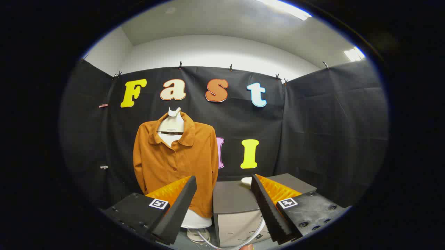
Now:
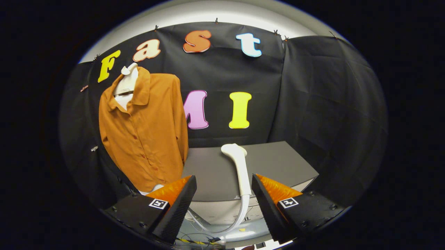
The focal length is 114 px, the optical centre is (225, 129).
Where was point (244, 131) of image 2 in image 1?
[252, 170]
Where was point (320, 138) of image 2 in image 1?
[317, 167]
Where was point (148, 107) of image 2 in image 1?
[192, 148]
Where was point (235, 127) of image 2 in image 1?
[245, 168]
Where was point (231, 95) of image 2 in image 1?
[242, 142]
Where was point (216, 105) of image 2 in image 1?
[231, 149]
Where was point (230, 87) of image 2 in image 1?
[242, 135]
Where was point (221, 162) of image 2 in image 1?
[242, 189]
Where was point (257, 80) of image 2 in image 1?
[263, 127]
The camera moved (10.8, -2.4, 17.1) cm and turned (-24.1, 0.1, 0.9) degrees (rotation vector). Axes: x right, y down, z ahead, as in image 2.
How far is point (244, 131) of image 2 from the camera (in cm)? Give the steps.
In image 1: (252, 170)
Lens distortion: too large to triangulate
Estimated depth ≈ 91.4 cm
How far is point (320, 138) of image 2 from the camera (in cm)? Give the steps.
In image 1: (317, 167)
Lens distortion: too large to triangulate
Estimated depth ≈ 57.7 cm
